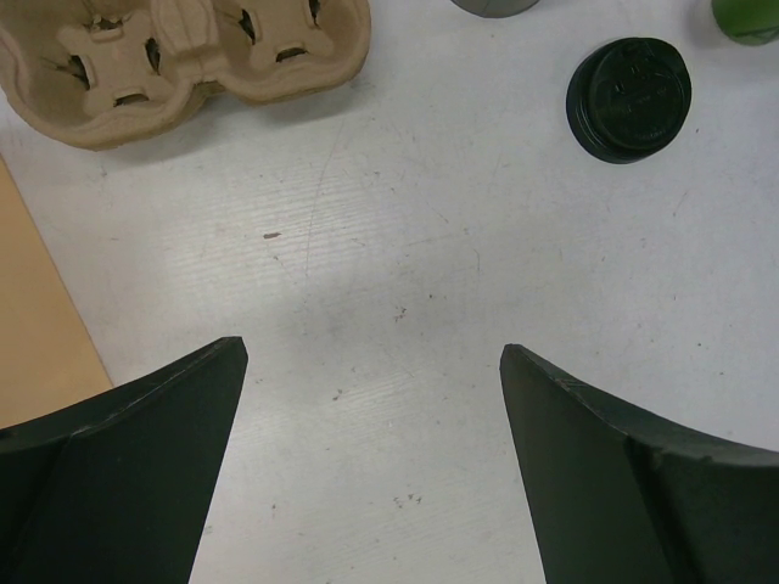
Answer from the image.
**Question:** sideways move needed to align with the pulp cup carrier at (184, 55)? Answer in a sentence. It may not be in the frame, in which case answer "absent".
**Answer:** To line the gripper up with the pulp cup carrier at (184, 55), it needs to move 0.117 metres left.

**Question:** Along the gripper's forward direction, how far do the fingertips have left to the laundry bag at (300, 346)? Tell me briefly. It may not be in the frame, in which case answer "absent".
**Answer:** absent

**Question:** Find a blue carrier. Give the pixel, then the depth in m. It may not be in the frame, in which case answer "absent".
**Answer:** absent

